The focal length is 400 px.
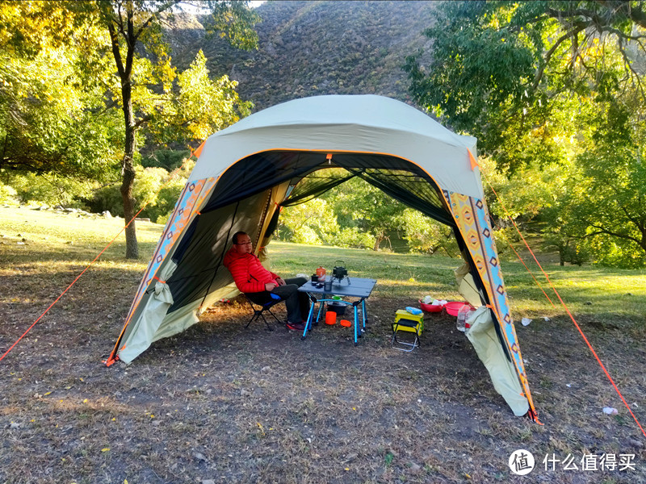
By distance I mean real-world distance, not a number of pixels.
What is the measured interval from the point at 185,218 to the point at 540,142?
6901 mm

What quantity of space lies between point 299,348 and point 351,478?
1.92 metres

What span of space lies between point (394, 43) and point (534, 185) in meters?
31.6

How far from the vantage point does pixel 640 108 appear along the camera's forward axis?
6.44 metres

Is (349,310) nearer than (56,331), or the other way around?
(56,331)

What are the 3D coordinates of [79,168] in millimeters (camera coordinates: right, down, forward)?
(-4590, -1393, 7613)

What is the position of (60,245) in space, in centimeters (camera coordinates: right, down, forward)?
(-604, 8, 927)

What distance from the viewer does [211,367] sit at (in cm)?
374

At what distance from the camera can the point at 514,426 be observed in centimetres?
297

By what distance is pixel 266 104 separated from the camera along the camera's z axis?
3597 centimetres

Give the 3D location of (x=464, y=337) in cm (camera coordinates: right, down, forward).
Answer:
(168, 113, 478)

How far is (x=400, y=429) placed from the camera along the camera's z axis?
289cm

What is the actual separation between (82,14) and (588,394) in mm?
6703

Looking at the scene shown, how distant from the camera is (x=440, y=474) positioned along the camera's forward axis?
8.06ft

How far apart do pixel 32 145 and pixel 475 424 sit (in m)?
8.09

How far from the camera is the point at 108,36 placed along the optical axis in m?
6.77

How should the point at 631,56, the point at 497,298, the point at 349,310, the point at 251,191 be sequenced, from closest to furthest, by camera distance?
the point at 497,298 < the point at 251,191 < the point at 349,310 < the point at 631,56

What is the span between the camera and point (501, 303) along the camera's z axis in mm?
3361

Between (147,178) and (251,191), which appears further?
(147,178)

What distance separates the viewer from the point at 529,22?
5.53 meters

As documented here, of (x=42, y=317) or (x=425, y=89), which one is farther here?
(x=425, y=89)

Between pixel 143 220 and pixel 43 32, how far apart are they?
16.4m

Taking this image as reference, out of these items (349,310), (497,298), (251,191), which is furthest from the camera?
(349,310)
